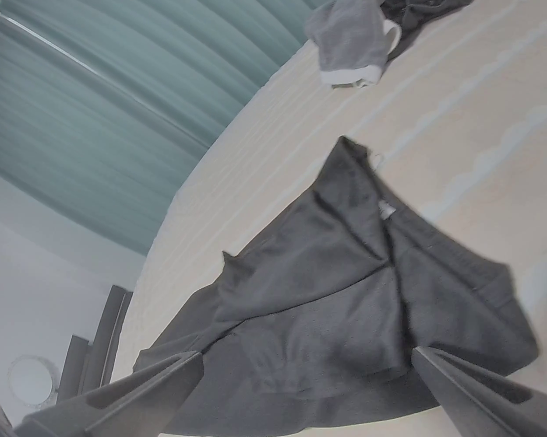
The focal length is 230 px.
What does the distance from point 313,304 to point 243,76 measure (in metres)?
1.640

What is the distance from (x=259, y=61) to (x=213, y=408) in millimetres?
1692

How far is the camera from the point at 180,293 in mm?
446

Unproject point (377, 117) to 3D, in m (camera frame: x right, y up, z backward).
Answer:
(0.112, 0.115, -0.225)

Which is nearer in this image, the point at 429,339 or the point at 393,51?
the point at 429,339

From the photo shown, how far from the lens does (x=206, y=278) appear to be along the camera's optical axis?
0.370 meters

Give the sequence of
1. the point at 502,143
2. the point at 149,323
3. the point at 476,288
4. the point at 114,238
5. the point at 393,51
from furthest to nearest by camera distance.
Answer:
the point at 114,238, the point at 149,323, the point at 393,51, the point at 502,143, the point at 476,288

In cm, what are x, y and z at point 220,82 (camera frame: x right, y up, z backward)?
(-37.4, 92.5, -143.5)

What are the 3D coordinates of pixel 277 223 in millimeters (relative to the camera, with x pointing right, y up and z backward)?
(4, -6, -249)

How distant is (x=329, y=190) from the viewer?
200mm

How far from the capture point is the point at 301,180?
27.9cm

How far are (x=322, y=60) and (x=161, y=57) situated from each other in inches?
58.64

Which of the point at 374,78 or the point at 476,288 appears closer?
the point at 476,288

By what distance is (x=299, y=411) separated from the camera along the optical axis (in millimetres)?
117

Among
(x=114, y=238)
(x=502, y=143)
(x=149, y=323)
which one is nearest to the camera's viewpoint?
(x=502, y=143)

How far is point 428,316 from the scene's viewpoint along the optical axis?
9.0cm

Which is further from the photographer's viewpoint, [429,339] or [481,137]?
[481,137]

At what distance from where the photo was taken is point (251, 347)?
17.7cm

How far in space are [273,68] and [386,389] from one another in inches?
66.63

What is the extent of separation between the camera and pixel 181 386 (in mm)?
70

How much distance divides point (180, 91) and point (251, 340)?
1.736 m

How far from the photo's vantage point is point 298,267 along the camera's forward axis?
0.167 meters

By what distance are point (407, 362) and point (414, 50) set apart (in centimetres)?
36.7
